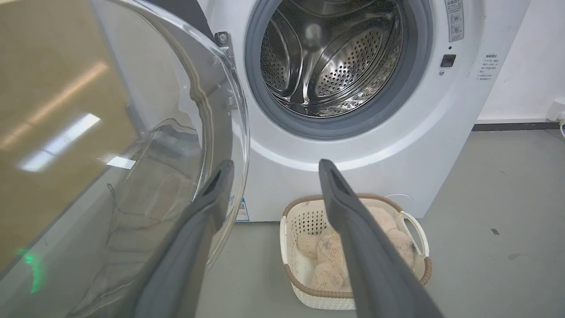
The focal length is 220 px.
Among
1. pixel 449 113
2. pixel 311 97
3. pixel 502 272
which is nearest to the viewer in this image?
pixel 449 113

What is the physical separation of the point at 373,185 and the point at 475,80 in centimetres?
30.2

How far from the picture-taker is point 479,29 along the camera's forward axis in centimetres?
33.8

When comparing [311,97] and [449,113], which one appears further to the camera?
[311,97]

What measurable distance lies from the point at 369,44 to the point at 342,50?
0.282ft

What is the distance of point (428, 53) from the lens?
0.375 meters

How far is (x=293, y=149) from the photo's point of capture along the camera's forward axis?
0.512 m

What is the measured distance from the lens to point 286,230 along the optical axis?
51.0cm

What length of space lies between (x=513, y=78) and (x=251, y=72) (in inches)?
46.40

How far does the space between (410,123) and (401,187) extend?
18.0 cm

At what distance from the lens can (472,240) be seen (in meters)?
0.598

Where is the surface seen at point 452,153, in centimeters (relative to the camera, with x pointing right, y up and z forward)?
(39.5, 0.1, 48.6)

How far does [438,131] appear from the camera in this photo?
0.452 meters

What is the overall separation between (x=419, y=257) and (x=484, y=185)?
56.8cm

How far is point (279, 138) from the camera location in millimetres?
496

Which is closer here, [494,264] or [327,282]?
[327,282]

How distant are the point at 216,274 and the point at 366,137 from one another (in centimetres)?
52.0

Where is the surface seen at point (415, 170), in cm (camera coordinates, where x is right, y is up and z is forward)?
(32.7, -4.0, 51.9)

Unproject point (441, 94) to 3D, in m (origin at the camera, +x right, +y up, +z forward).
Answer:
(0.321, 0.120, 0.421)

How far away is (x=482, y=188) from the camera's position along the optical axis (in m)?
0.743

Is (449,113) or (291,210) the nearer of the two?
(449,113)

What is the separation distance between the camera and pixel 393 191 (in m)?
0.561

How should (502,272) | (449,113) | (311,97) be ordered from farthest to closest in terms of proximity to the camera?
(311,97), (502,272), (449,113)
